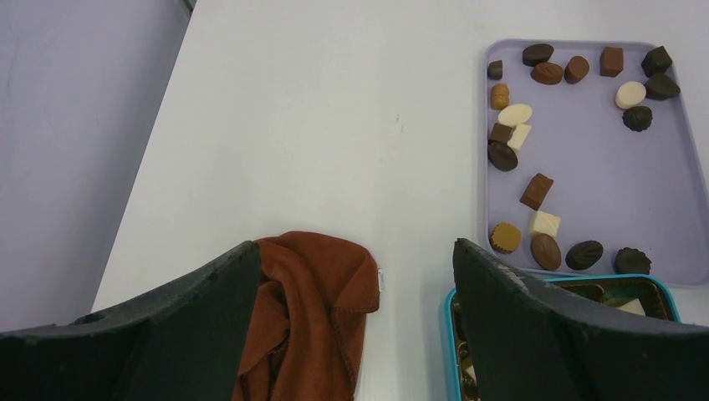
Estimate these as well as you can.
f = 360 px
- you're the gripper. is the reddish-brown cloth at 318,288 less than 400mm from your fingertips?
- Yes
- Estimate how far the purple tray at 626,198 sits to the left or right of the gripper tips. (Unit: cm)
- Roughly 29cm to the right for the purple tray at 626,198.
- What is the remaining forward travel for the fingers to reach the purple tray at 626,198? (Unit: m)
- Something like 0.16m.
